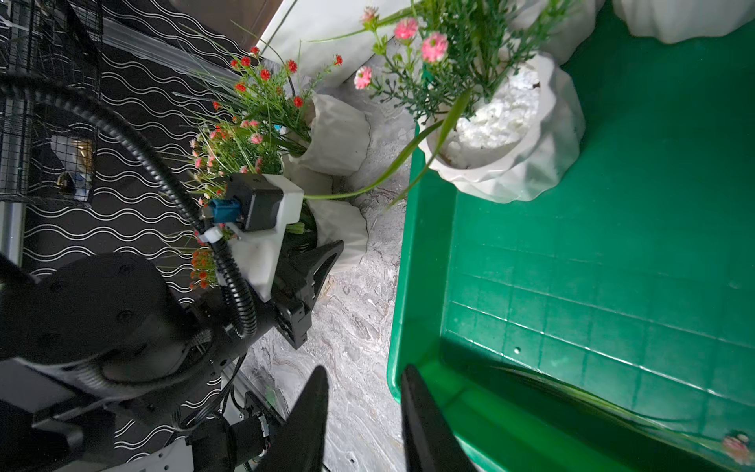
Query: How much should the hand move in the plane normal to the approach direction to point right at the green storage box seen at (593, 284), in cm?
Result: 15.3 centimeters to the right, 2.2 centimeters down
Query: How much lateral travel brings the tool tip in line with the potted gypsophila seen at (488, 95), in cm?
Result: 7.5 centimeters to the right
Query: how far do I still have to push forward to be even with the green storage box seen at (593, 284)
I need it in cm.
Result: 8.4 centimeters
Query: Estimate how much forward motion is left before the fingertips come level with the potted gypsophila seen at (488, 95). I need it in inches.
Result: 4.9 inches
